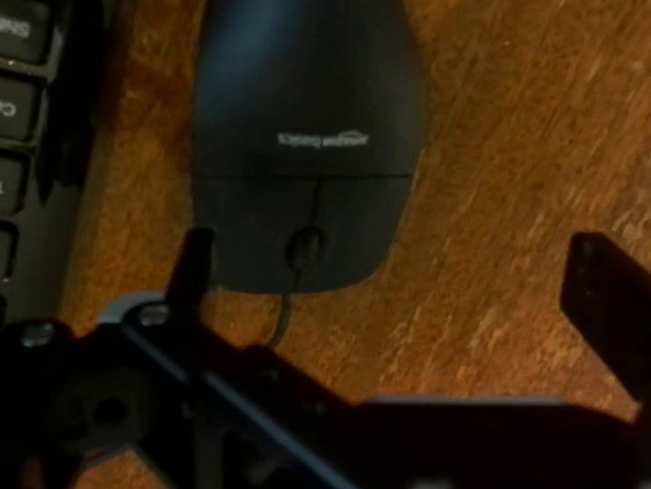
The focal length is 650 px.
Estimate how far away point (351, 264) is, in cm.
18.3
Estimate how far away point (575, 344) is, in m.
0.244
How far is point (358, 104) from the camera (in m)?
0.153
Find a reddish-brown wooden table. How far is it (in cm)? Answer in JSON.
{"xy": [580, 66], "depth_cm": 19.4}
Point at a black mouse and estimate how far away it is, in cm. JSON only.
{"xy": [310, 66], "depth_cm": 14.9}
